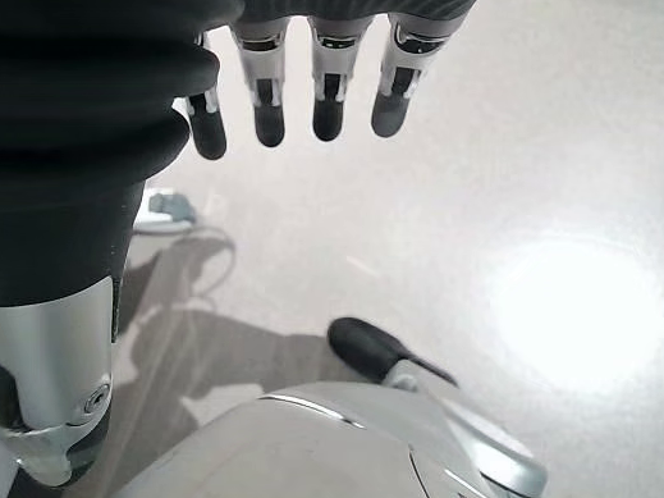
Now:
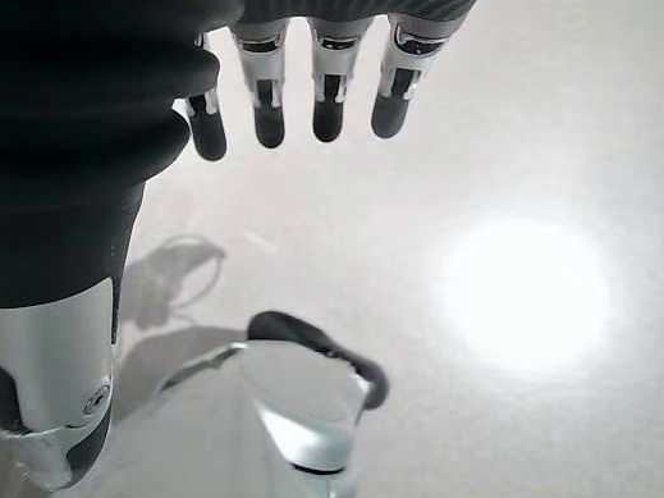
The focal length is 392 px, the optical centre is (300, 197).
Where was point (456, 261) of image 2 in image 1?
[532, 286]
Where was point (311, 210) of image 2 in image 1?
[393, 225]
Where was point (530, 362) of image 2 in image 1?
[599, 388]
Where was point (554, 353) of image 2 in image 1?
[623, 382]
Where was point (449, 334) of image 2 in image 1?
[521, 354]
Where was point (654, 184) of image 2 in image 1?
out of view
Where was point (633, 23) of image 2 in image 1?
out of view
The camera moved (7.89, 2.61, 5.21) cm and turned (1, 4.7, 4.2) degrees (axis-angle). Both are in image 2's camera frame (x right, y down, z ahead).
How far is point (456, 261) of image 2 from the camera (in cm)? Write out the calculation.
Same point in image 1: (532, 286)
Lens distortion: small
Corrected for the turn = (532, 286) rotated by (-1, -4.7, -4.2) degrees = (497, 274)
Disparity in x = 497 - 456 = 41 px
Pixels from centre = 497 - 300 = 197 px
Depth = (focal length * move right - pixels from centre * move ahead) / disparity = (392 * 7.89 - 197 * 5.21) / 41 = (3092.88 - 1026.37) / 41 = 2066.51 / 41 = 50.4 cm
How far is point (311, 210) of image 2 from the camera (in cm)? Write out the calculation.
Same point in image 1: (393, 225)
Lens distortion: small
Corrected for the turn = (393, 225) rotated by (-1, -4.7, -4.2) degrees = (362, 226)
Disparity in x = 362 - 311 = 51 px
Pixels from centre = 362 - 300 = 62 px
Depth = (focal length * move right - pixels from centre * move ahead) / disparity = (392 * 7.89 - 62 * 5.21) / 51 = (3092.88 - 323.02) / 51 = 2769.86 / 51 = 54.3 cm
